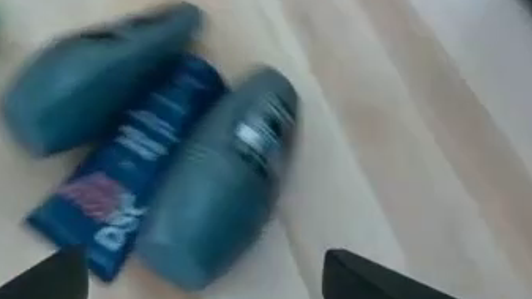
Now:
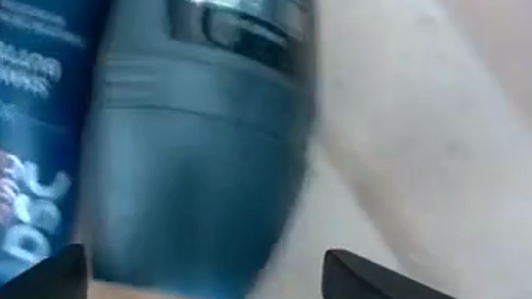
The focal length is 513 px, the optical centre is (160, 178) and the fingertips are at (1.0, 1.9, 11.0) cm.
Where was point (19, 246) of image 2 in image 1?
[106, 237]
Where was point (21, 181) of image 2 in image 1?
[122, 202]
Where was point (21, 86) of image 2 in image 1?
[140, 154]
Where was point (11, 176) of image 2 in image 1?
[117, 199]
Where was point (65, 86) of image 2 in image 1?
[161, 160]
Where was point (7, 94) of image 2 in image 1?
[130, 156]
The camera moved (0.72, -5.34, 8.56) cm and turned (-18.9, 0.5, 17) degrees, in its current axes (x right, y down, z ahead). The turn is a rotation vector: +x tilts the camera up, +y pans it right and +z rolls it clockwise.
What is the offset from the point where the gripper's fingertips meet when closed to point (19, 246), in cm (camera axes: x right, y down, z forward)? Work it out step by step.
Same point in image 1: (106, 237)
Lens distortion: small
Without the rotation = (106, 237) rotated by (18.9, -0.5, -17) degrees = (95, 83)
Shift in y = 83 - 246 = -163 px
Pixels from centre = 83 - 178 = -95 px
Depth = (focal length × move down - pixels from centre × move ahead) / shift = (513 × (-5.34) - (-95) × 8.56) / (-163) = (-2739.42 - (-813.2)) / (-163) = -1926.22 / (-163) = 11.8 cm
Right of the camera = (x - centre x) × depth / focal length = (19 - 160) × 11.8 / 513 = -3.2 cm
Down from the camera = (y - centre y) × depth / focal length = (246 - 178) × 11.8 / 513 = 1.6 cm
From the fingertips = (right, down, depth) - fingertips = (-3.2, 1.6, 11.8) - (1.0, 1.9, 11.0) = (-4.2, -0.3, 0.8) cm
Between the fingers? maybe
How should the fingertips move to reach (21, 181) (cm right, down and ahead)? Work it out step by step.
Same point in image 1: (122, 202)
Lens distortion: small
Without the rotation = (122, 202) rotated by (18.9, -0.5, -17) degrees = (99, 43)
Shift in y = 43 - 181 = -138 px
Pixels from centre = 43 - 178 = -135 px
Depth = (focal length × move down - pixels from centre × move ahead) / shift = (513 × (-5.34) - (-135) × 8.56) / (-138) = (-2739.42 - (-1155.6)) / (-138) = -1583.82 / (-138) = 11.5 cm
Right of the camera = (x - centre x) × depth / focal length = (21 - 160) × 11.5 / 513 = -3.1 cm
Down from the camera = (y - centre y) × depth / focal length = (181 - 178) × 11.5 / 513 = 0.1 cm
From the fingertips = (right, down, depth) - fingertips = (-3.1, 0.1, 11.5) - (1.0, 1.9, 11.0) = (-4.1, -1.8, 0.5) cm
Between the fingers? maybe
